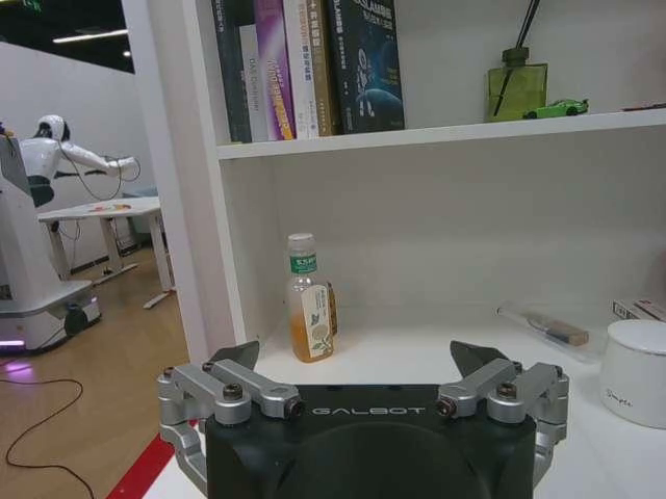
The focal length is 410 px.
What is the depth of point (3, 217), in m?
2.24
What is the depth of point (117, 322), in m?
2.78
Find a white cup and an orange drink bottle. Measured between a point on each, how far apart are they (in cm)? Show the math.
White cup: at (637, 370), depth ≈ 43.8 cm
Orange drink bottle: at (309, 313), depth ≈ 61.5 cm
Offset across the image ≈ 36.8 cm
Depth offset = 61.5 − 43.8 = 17.7 cm
Straight-line distance = √(offset across the image² + depth offset²) = √(36.8² + 17.7²) = 40.8 cm
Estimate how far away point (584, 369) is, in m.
0.56
